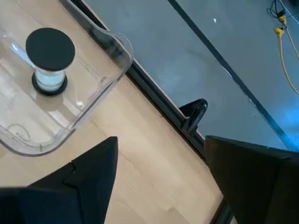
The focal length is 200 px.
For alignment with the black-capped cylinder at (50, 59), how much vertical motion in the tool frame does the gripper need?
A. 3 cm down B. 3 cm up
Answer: B
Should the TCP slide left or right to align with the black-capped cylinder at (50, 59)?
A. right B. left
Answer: B
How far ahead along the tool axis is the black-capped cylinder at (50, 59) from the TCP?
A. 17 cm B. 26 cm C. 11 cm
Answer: C
